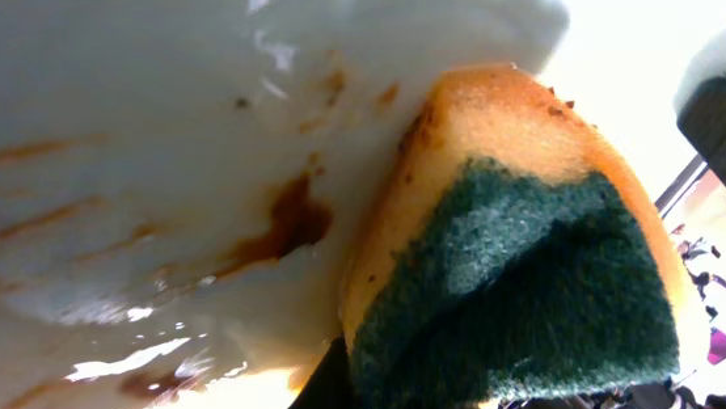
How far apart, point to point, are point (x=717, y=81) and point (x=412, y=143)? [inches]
3.4 in
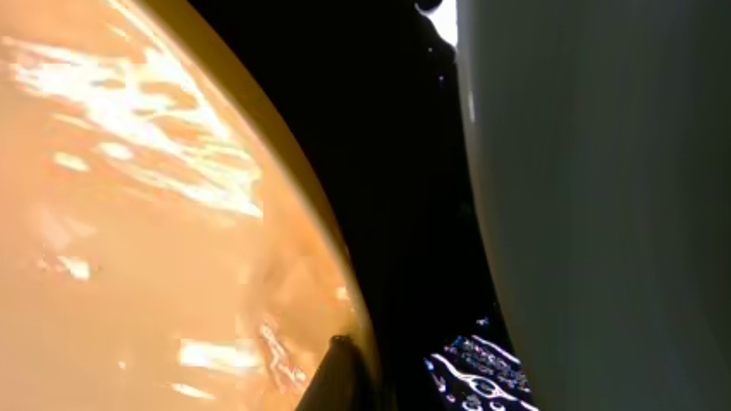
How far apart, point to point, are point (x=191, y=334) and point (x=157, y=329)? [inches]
0.3 in
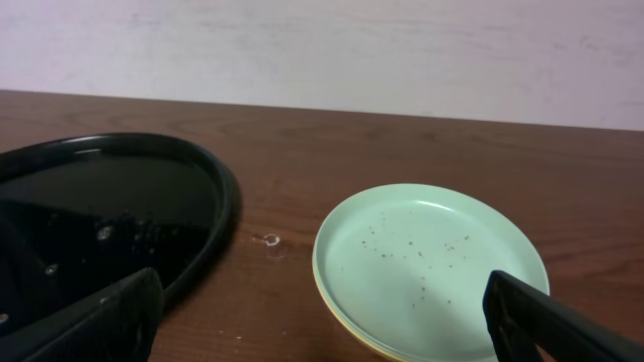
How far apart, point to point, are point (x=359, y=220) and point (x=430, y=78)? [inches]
13.5 in
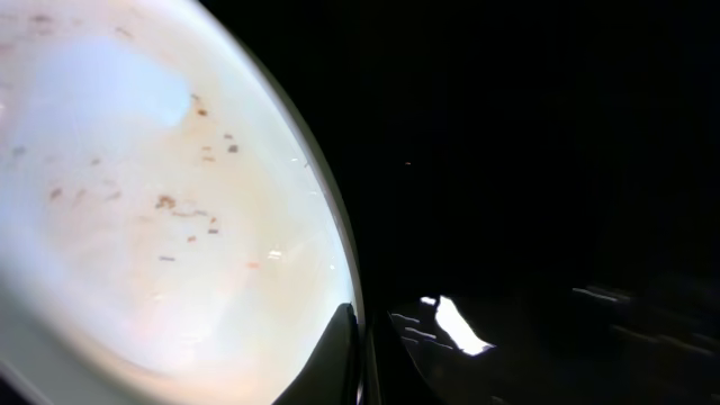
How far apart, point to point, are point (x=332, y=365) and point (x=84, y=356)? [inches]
6.0 in
